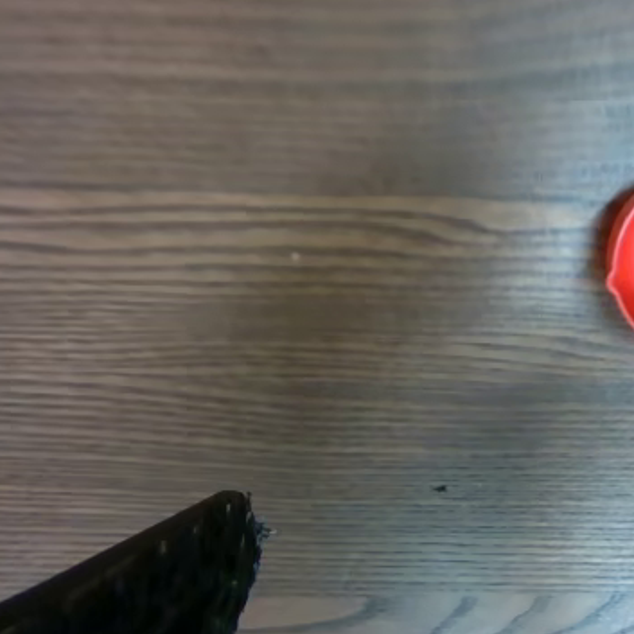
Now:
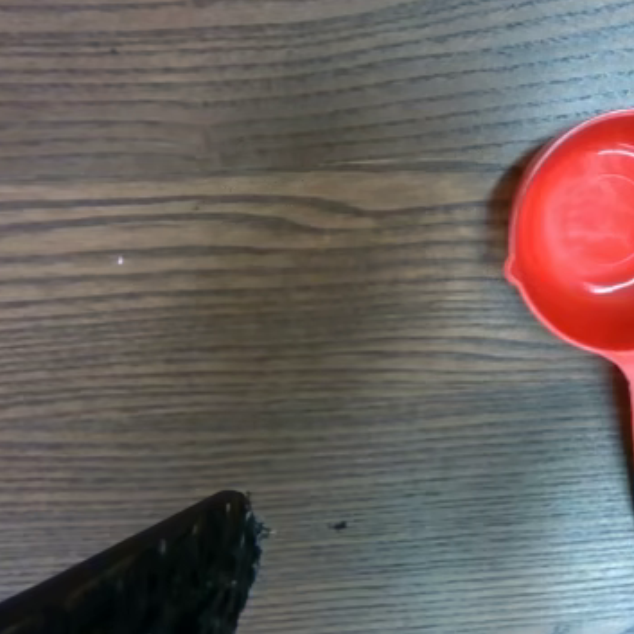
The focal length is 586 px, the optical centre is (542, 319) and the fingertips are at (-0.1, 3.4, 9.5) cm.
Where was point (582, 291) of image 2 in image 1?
out of view
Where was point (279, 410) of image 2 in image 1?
[403, 386]
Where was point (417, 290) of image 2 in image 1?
[524, 295]
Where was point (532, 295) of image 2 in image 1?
[625, 303]
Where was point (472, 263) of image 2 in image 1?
[571, 277]
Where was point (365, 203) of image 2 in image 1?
[490, 223]
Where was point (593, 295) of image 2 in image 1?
out of view
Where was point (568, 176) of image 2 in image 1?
out of view
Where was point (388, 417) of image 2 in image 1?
[490, 399]
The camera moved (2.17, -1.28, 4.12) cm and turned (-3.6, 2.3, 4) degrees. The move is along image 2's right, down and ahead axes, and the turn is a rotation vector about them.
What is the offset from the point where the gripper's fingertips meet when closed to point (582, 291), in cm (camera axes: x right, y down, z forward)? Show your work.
Match in image 1: out of view, so can't triangulate
Depth ≈ 17.8 cm
Right of the camera = (x − centre x) × depth ÷ focal length = (582 − 542) × 17.8 ÷ 586 = 1.2 cm
Down from the camera = (y − centre y) × depth ÷ focal length = (291 − 319) × 17.8 ÷ 586 = -0.9 cm
From the fingertips = (right, down, depth) − fingertips = (1.2, -0.9, 17.8) − (-0.1, 3.4, 9.5) = (1.3, -4.3, 8.3) cm
Between the fingers? no
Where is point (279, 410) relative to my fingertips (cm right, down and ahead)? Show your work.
Match in image 1: (403, 386)
Lens distortion: small
With the camera's turn undone = (403, 386) rotated by (3.6, -2.3, -4) degrees = (383, 360)
Disparity in x = 383 − 279 = 104 px
Pixels from centre = 383 − 542 = -159 px
Depth = (focal length × move right − pixels from centre × move ahead) ÷ disparity = (586 × 2.17 − (-159) × 4.12) ÷ 104 = (1271.62 − (-655.08)) ÷ 104 = 1926.7 ÷ 104 = 18.5 cm
Right of the camera = (x − centre x) × depth ÷ focal length = (279 − 542) × 18.5 ÷ 586 = -8.3 cm
Down from the camera = (y − centre y) × depth ÷ focal length = (410 − 319) × 18.5 ÷ 586 = 2.9 cm
From the fingertips = (right, down, depth) − fingertips = (-8.3, 2.9, 18.5) − (-0.1, 3.4, 9.5) = (-8.2, -0.5, 9.0) cm
Between the fingers? no
